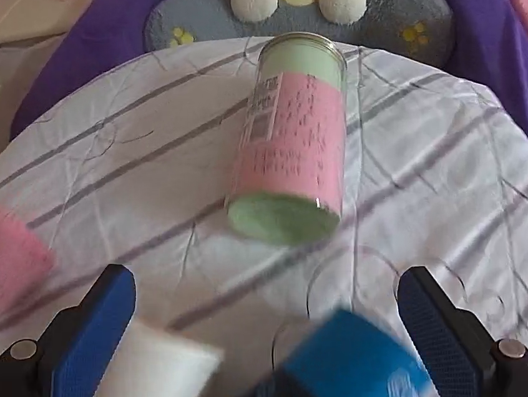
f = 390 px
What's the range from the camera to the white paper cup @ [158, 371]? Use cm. It's 14.8 centimetres away.
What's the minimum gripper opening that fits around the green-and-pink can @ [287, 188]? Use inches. Roughly 2.3 inches.
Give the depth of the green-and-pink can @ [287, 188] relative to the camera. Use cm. Depth: 19.1 centimetres.
